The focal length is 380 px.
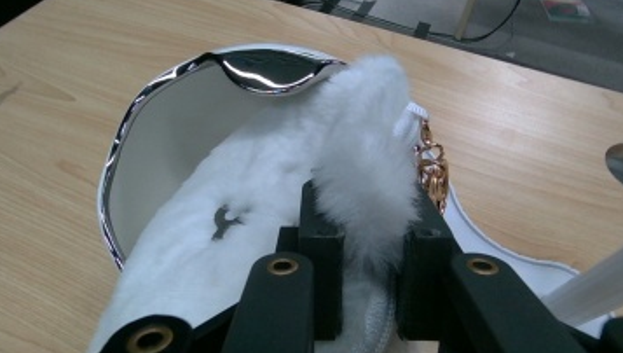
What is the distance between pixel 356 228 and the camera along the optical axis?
8.6 cm

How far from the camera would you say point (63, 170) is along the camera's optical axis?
0.269 metres

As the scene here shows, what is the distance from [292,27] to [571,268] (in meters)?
0.303

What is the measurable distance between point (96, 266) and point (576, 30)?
1809mm

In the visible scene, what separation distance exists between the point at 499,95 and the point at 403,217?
276 mm

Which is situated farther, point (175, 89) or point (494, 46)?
point (494, 46)

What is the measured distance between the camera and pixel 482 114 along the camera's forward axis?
0.299 meters

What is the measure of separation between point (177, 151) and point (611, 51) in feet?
5.731

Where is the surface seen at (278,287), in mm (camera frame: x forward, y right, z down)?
(66, -6, 19)

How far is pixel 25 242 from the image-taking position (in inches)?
9.36

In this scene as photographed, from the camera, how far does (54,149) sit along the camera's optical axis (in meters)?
0.281

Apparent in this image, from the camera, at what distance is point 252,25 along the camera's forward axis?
369 millimetres

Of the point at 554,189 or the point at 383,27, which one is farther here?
the point at 383,27

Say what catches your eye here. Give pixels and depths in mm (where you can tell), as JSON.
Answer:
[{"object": "gold chain", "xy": [430, 166]}, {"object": "white bowl", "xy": [147, 142], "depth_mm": 173}, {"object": "white bag strap", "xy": [505, 249], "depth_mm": 217}, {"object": "white fluffy pouch", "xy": [356, 142]}]

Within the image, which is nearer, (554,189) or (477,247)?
(477,247)

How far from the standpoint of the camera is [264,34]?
36.0cm

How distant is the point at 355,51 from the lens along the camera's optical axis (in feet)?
1.129

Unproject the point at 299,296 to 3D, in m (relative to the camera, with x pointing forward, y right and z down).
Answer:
(0.064, -0.002, 0.020)
